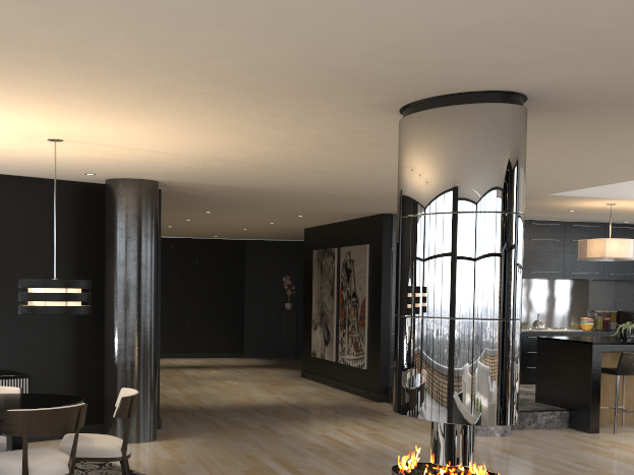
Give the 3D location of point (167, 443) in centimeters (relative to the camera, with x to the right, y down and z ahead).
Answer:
(-155, 214, 913)

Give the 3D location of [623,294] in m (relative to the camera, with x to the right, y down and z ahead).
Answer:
(5.00, 0.94, 14.77)

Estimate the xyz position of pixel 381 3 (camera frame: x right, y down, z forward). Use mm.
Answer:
(244, -888, 3557)

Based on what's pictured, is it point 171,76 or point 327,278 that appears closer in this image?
point 171,76

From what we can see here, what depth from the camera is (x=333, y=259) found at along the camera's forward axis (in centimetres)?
1489

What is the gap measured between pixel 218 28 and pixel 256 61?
0.56 meters

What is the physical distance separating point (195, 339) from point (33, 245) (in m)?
11.3

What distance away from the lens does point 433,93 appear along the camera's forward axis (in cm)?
511

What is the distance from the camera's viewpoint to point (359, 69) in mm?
4597

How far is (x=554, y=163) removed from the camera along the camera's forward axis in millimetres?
7782

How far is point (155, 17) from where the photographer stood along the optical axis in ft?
12.4

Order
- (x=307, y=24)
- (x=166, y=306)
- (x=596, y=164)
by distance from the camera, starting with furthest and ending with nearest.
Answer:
(x=166, y=306) → (x=596, y=164) → (x=307, y=24)

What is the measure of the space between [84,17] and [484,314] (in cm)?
259

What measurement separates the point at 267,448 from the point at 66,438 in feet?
8.76

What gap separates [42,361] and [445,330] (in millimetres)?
5549

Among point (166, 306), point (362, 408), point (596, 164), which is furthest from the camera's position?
point (166, 306)

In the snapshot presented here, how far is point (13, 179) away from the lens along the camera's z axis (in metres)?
9.12

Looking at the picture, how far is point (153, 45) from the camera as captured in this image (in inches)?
165

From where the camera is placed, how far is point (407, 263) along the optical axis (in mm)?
5319

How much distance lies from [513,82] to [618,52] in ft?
2.33

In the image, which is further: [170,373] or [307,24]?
[170,373]

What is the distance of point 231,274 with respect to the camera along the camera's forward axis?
20.7 meters

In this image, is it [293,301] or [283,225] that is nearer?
[283,225]
